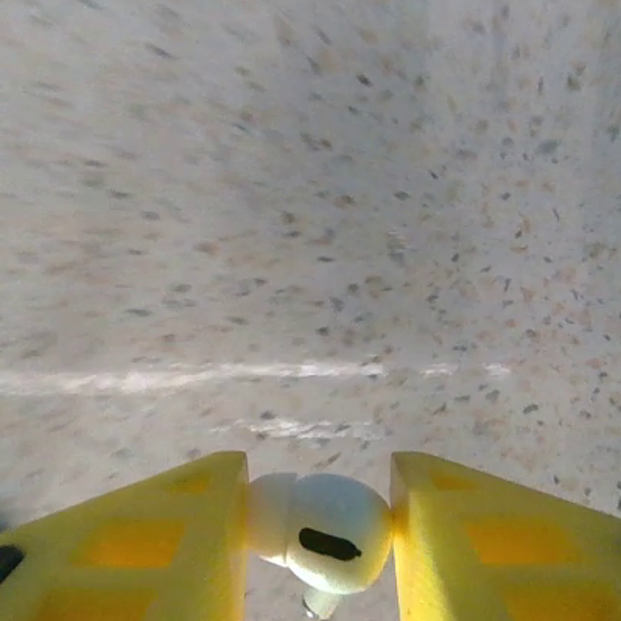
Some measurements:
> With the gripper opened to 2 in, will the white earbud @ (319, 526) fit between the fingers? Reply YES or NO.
YES
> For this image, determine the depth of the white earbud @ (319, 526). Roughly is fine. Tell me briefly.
Approximately 3 in.
